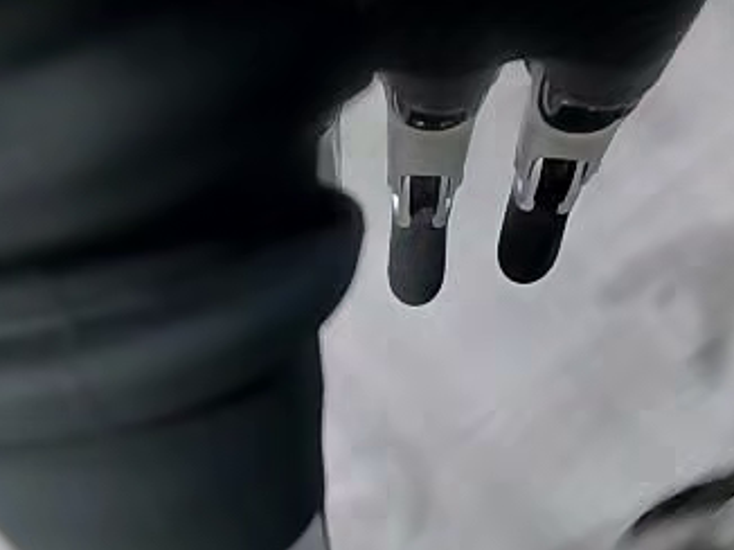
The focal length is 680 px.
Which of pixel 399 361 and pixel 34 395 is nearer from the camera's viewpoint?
pixel 34 395

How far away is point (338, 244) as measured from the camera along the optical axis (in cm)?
7.0

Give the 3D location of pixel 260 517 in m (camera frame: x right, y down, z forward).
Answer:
(-0.012, 0.027, 0.073)

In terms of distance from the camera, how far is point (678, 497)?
0.440 m

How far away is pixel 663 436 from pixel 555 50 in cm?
44.0

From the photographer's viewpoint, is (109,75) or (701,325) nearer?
(109,75)

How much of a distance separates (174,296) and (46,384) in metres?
0.015

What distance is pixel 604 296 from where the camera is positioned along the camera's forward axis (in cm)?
48.8

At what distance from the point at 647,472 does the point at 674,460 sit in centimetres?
1.9

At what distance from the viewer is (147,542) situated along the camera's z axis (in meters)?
0.069

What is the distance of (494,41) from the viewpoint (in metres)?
0.070

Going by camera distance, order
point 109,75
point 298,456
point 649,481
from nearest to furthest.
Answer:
point 109,75 < point 298,456 < point 649,481

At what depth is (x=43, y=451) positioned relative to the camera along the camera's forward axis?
0.210 feet

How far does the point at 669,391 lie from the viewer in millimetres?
458

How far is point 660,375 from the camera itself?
18.21 inches

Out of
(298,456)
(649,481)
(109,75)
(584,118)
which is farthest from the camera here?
(649,481)

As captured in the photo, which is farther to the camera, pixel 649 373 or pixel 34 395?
pixel 649 373

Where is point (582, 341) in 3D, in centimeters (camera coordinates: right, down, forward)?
(15.3, 4.8, 48.1)

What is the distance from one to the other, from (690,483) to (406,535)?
198 millimetres

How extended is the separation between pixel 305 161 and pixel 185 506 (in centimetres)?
3.7

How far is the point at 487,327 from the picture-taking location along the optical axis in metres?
0.497

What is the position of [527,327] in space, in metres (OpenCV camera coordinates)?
(0.117, 0.039, 0.491)

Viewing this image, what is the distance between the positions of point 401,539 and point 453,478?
60 mm
